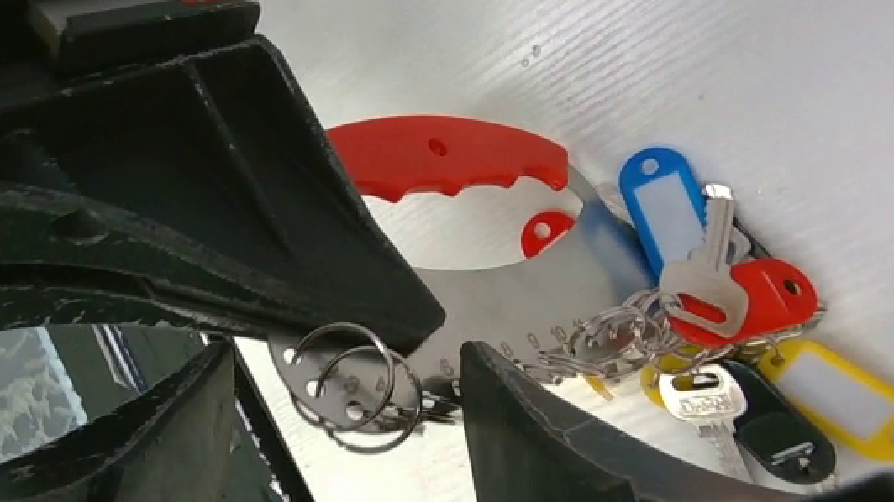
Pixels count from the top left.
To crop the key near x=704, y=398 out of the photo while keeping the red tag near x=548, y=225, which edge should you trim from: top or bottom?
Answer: bottom
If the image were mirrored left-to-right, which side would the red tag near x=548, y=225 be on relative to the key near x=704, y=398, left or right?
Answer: right
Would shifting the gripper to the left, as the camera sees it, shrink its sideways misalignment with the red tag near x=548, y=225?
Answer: no
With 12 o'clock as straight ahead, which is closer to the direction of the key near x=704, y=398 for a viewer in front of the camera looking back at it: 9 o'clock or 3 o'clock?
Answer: 9 o'clock
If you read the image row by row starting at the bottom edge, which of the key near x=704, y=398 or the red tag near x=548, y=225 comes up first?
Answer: the key
